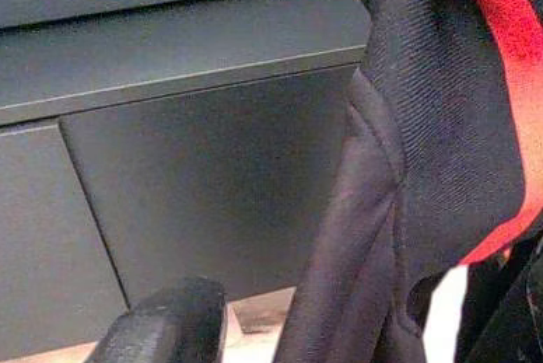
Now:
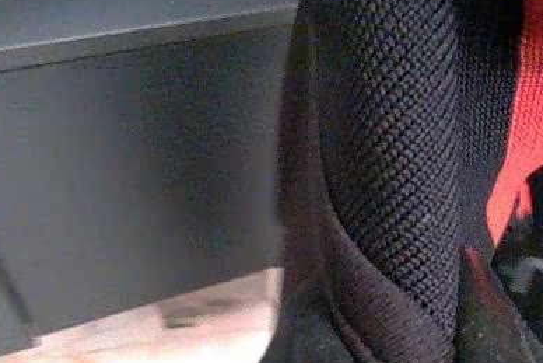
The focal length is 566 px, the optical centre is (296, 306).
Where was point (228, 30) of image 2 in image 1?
[299, 67]
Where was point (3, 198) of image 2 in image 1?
[120, 203]
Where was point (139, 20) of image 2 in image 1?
[229, 61]
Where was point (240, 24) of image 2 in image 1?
[308, 62]
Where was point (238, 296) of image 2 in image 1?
hidden
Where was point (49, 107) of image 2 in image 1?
[159, 130]
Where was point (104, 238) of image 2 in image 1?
[195, 241]
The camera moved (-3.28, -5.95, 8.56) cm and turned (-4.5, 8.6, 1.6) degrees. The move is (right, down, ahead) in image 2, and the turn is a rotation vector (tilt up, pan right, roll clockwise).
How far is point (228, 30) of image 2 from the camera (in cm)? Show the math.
Same point in image 1: (299, 67)
Lens distortion: small
With the camera's turn undone = (299, 67) rotated by (4.5, -8.6, -1.6) degrees = (204, 11)
Parallax in x = 204 - 228 = -24 px
Pixels from centre = 204 - 296 = -92 px
Depth = (focal length × move right - pixels from centre × move ahead) / parallax = (566 × (-3.28) - (-92) × 8.56) / (-24) = (-1856.48 - (-787.52)) / (-24) = -1068.96 / (-24) = 44.5 cm
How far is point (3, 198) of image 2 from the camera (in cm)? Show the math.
Same point in image 1: (120, 203)
Lens distortion: small
With the camera's turn undone = (120, 203) rotated by (4.5, -8.6, -1.6) degrees = (13, 155)
Parallax in y = 155 - 198 = -43 px
Pixels from centre = 155 - 306 = -151 px
Depth = (focal length × move down - pixels from centre × move ahead) / parallax = (566 × (-5.95) - (-151) × 8.56) / (-43) = (-3367.7 - (-1292.56)) / (-43) = -2075.14 / (-43) = 48.3 cm
